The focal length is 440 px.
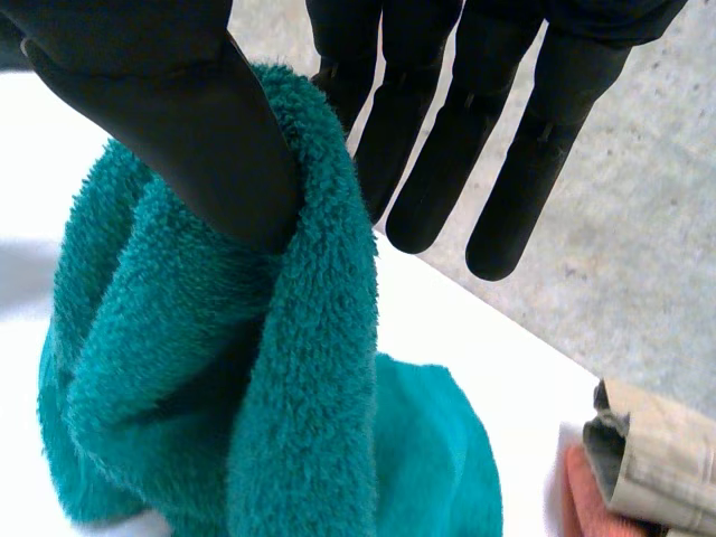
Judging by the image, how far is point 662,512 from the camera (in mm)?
230

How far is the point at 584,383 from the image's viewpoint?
58.4cm

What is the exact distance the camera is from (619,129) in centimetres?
55.2

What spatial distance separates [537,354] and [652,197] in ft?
0.813

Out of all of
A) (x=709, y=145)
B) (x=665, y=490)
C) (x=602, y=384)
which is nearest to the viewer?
(x=665, y=490)

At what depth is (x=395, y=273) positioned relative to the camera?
0.589m

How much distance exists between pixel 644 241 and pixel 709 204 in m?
0.079

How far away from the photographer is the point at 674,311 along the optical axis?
22.69 inches

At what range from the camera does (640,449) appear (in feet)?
0.776

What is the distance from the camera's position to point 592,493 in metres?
0.300

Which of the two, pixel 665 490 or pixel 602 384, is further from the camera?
pixel 602 384

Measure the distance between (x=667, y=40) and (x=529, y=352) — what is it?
0.410 metres

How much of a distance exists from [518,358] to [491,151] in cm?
28.4

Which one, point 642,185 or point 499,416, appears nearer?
point 499,416

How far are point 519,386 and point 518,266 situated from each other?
0.699ft

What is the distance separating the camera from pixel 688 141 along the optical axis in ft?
1.731

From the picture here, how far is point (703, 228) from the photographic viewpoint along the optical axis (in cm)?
54.3

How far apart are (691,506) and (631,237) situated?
43.5 centimetres

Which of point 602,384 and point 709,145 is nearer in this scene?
point 602,384

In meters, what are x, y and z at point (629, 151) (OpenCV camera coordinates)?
(0.349, -0.144, 0.554)

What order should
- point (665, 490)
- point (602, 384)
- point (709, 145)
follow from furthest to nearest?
point (709, 145) > point (602, 384) > point (665, 490)

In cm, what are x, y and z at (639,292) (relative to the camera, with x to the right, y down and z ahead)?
(38.3, 3.7, 58.7)

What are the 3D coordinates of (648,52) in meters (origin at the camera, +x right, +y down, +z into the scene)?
(0.352, -0.255, 0.523)
